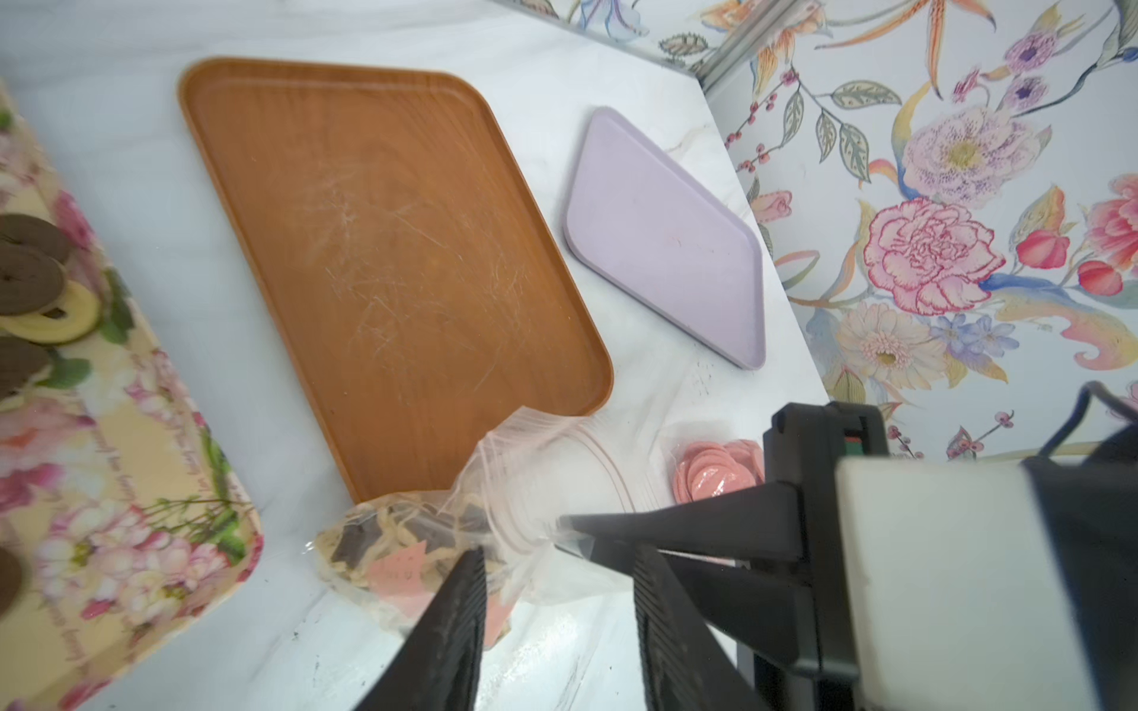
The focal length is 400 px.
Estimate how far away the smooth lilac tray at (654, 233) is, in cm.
50.4
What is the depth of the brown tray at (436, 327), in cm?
31.4
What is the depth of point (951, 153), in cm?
50.7
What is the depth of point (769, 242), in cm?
69.9
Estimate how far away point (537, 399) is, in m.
0.32
